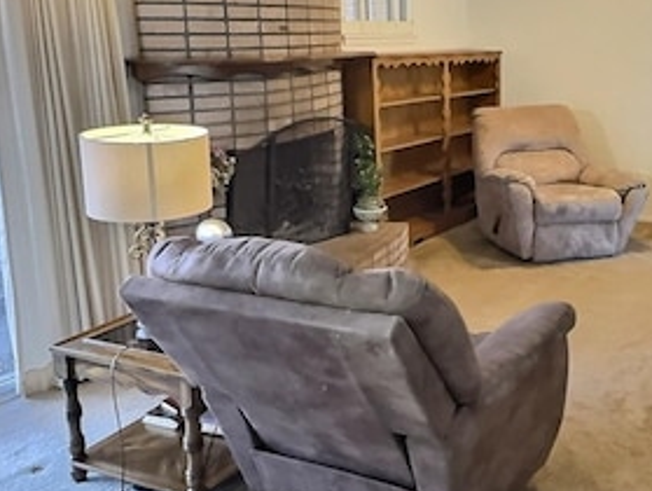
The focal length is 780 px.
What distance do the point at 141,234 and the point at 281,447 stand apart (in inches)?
41.6

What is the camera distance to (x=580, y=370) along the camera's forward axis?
3.34 m

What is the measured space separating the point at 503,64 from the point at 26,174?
13.5 feet

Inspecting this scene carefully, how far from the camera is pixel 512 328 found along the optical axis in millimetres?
2288

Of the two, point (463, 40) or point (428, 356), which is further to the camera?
point (463, 40)

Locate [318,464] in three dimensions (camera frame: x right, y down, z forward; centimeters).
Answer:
(0, 61, 228)

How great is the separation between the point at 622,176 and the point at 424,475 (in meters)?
3.77

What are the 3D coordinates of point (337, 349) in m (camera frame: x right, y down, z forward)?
(0.04, 0.23, 1.81)

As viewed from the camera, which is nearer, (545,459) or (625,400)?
(545,459)

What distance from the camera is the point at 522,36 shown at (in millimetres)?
6122

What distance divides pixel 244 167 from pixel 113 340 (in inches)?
50.1

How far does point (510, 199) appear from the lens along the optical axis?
4.95 meters

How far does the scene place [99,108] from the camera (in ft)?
11.7

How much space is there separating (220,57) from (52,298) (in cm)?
133

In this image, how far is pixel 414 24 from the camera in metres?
5.73

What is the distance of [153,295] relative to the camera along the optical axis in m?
2.10

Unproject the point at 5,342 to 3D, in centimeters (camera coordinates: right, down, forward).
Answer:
(-130, 40, 364)

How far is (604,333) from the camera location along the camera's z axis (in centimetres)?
372

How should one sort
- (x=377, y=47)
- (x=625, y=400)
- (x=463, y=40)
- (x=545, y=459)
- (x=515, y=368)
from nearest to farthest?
(x=515, y=368)
(x=545, y=459)
(x=625, y=400)
(x=377, y=47)
(x=463, y=40)

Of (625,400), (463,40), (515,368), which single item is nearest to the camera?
(515,368)

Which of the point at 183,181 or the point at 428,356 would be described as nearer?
the point at 428,356

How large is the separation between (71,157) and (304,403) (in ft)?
6.22

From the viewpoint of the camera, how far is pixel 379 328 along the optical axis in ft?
5.68
